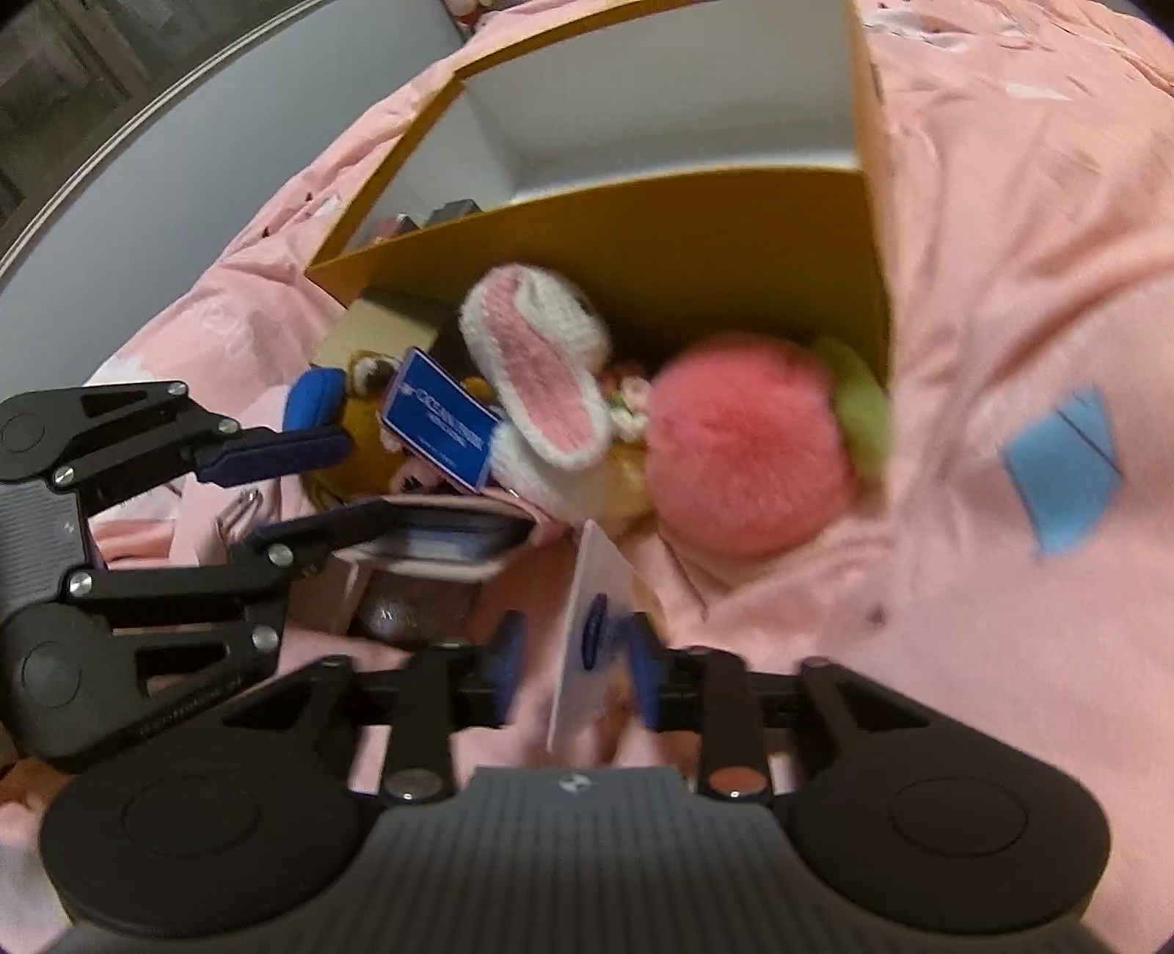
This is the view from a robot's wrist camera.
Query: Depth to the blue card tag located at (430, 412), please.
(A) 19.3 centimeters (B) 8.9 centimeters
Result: (A)
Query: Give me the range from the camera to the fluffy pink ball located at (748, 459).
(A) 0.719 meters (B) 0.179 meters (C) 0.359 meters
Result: (B)
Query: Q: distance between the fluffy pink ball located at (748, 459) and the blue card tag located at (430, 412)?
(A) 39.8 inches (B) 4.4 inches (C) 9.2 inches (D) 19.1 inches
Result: (B)
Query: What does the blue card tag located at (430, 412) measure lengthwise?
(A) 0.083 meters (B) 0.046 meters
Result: (B)
